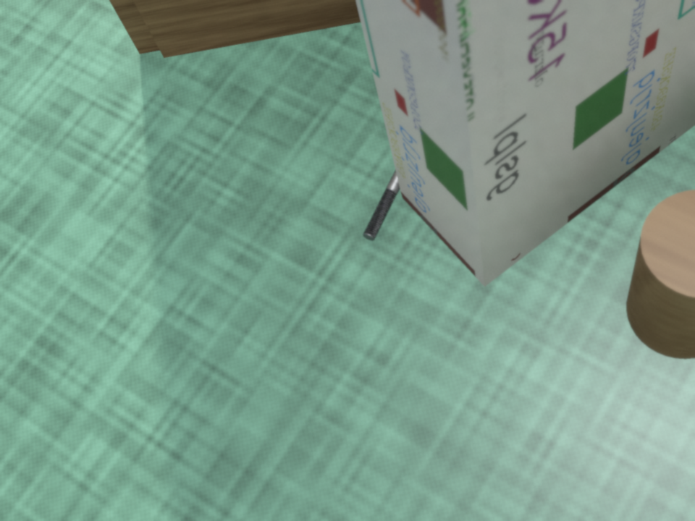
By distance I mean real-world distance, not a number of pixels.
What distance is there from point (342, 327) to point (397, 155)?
0.052 metres

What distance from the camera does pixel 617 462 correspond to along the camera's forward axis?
267 mm

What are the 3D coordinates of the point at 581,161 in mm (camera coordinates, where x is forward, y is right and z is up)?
(270, 62, 26)

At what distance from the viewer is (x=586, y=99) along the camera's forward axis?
0.800ft

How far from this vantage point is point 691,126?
302 mm

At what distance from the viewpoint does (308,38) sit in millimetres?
342

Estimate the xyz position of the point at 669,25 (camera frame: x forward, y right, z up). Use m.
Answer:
(0.243, 0.076, 0.056)

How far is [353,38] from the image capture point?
1.111 ft

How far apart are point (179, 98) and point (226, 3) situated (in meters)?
0.036

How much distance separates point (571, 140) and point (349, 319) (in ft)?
0.273

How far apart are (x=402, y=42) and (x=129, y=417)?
140mm

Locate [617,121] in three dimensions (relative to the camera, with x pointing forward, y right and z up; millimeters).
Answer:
(266, 70, 36)

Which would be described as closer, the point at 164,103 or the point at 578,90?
the point at 578,90

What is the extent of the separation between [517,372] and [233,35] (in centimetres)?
14.8

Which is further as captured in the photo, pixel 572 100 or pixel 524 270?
pixel 524 270

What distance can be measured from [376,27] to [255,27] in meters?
0.120

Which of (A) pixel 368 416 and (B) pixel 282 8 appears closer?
(A) pixel 368 416

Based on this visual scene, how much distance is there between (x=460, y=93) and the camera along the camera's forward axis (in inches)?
8.21

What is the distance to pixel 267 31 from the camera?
0.341 m

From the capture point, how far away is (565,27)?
8.34 inches

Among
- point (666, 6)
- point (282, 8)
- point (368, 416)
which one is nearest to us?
point (666, 6)

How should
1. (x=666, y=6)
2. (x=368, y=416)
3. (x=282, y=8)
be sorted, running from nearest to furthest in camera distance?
(x=666, y=6) < (x=368, y=416) < (x=282, y=8)

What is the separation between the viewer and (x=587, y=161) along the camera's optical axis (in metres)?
0.272
